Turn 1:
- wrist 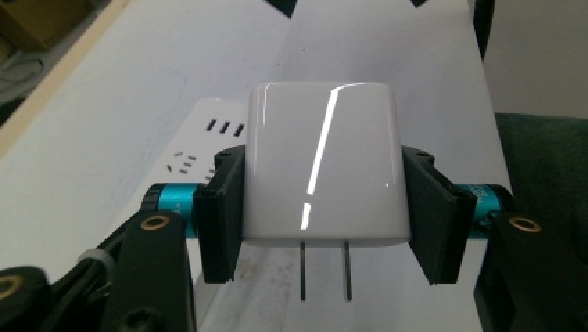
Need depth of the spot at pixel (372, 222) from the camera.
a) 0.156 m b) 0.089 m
b) 0.089 m
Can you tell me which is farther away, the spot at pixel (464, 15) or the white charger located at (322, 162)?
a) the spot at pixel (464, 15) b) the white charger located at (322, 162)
a) the spot at pixel (464, 15)
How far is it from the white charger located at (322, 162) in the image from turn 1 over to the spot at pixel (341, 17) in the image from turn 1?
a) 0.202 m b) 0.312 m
b) 0.312 m
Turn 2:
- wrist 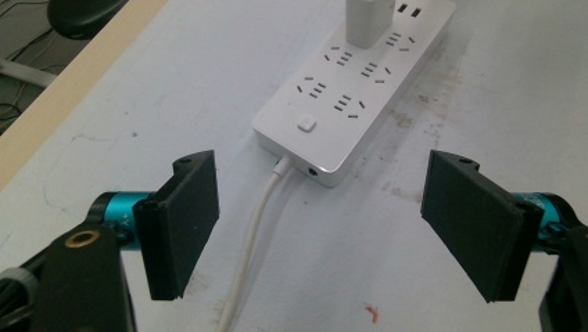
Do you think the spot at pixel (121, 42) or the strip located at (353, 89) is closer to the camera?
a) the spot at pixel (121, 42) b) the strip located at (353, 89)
b) the strip located at (353, 89)
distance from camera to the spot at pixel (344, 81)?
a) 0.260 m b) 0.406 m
a) 0.260 m
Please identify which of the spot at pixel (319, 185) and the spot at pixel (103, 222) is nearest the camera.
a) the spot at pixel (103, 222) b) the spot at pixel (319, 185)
a) the spot at pixel (103, 222)
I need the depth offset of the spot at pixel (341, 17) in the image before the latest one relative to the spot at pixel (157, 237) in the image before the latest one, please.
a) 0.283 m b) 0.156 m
a) 0.283 m
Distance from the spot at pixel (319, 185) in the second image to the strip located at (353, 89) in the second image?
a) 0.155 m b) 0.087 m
b) 0.087 m
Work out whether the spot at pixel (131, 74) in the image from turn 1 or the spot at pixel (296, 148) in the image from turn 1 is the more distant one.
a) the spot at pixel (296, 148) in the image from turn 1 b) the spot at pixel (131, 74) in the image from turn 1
b) the spot at pixel (131, 74) in the image from turn 1
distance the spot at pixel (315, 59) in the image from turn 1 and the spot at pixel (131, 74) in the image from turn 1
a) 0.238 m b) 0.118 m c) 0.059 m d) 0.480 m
a) 0.238 m
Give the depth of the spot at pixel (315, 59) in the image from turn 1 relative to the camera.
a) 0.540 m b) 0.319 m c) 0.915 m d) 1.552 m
b) 0.319 m
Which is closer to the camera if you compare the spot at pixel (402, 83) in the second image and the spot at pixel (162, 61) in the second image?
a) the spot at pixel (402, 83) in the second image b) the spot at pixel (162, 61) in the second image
a) the spot at pixel (402, 83) in the second image
